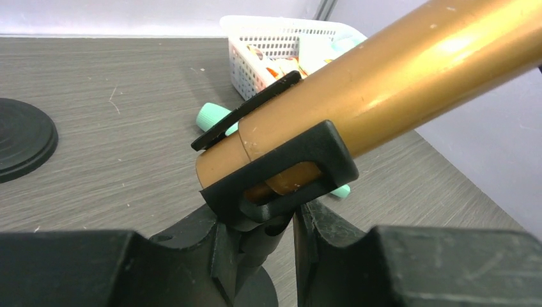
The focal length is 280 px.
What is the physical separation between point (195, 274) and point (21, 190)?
11.74 inches

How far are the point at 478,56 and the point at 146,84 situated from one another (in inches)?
17.13

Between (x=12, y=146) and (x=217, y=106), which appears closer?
(x=12, y=146)

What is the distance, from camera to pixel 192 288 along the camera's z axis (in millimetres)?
63

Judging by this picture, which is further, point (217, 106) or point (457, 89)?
point (217, 106)

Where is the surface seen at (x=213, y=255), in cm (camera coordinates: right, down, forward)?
(-1.8, 3.1, 8.5)

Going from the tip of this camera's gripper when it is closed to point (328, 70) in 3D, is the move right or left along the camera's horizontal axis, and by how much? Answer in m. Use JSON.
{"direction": "right", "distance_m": 0.020}

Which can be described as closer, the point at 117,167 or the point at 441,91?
the point at 441,91

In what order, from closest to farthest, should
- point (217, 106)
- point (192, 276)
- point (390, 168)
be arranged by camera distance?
point (192, 276)
point (217, 106)
point (390, 168)

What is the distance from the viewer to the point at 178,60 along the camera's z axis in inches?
19.27

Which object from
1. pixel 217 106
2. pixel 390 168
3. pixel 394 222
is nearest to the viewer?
pixel 217 106

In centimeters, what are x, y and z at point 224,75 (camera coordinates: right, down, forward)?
(-8.5, -14.6, 50.6)

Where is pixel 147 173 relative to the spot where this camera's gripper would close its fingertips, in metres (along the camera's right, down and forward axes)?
(-0.141, 0.004, 0.173)

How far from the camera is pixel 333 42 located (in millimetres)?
591

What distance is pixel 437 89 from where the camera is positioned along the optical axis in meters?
0.073

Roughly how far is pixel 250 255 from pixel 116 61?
43.4 centimetres

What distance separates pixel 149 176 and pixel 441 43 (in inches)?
12.41

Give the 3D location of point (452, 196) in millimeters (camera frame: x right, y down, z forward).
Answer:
(330, 74, 498)

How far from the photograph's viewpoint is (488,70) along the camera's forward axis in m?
0.071

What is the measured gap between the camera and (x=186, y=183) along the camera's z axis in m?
0.332

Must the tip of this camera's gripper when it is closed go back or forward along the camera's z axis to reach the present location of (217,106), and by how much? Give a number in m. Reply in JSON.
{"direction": "forward", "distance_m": 0.229}

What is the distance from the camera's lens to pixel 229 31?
1.311ft

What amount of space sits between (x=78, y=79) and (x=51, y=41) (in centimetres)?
9.6

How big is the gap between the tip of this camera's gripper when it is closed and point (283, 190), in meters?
0.062

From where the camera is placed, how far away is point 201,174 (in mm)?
94

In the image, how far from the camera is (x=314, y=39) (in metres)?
0.552

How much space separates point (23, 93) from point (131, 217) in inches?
8.69
